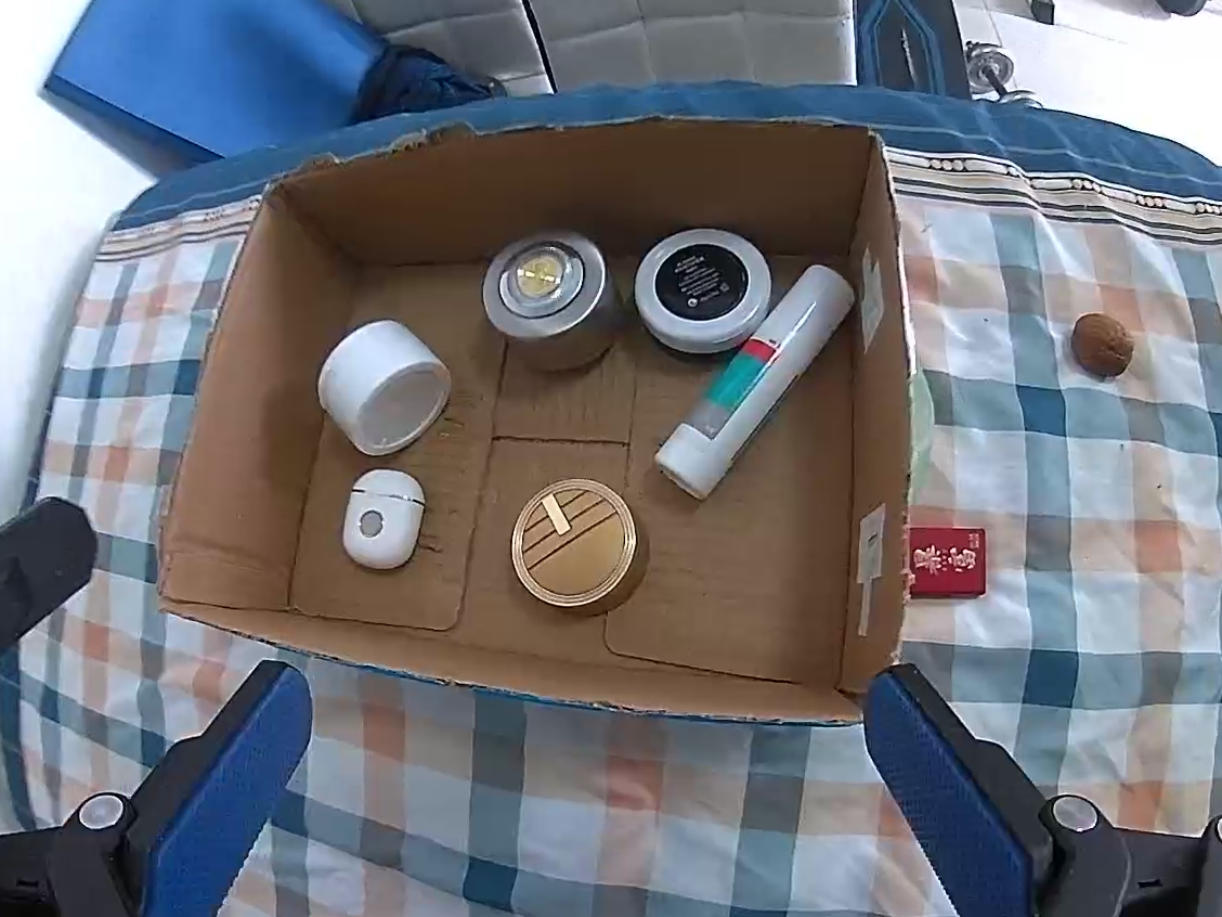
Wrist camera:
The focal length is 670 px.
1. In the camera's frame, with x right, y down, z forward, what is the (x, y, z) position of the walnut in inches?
11.2, -3.1, 11.1
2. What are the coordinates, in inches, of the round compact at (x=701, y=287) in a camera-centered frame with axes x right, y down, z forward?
2.4, -3.8, 12.8
